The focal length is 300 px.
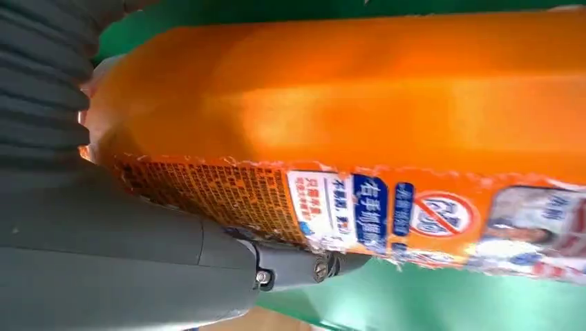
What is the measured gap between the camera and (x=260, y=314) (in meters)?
0.636

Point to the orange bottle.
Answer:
[346, 103]
